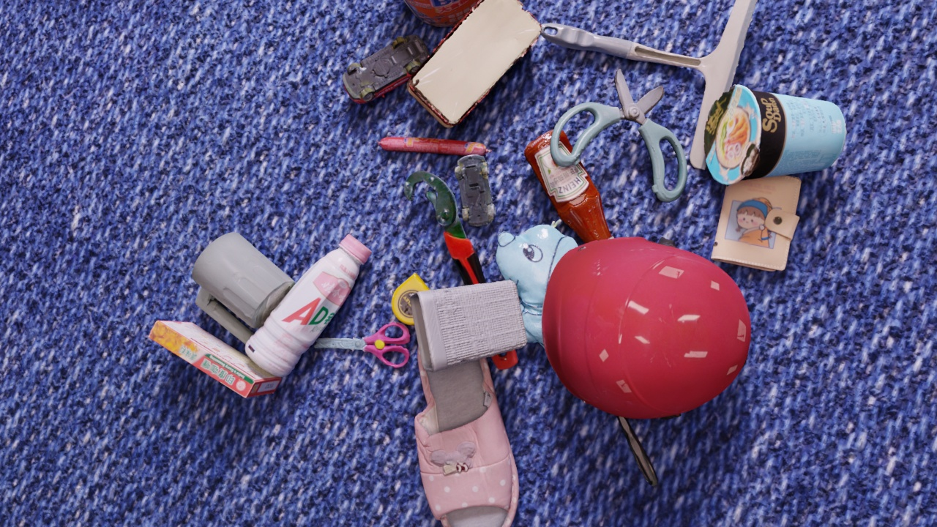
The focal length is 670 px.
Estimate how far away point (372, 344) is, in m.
0.86
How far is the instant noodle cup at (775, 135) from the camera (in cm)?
76.1
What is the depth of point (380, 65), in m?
0.86
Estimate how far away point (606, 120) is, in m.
0.79
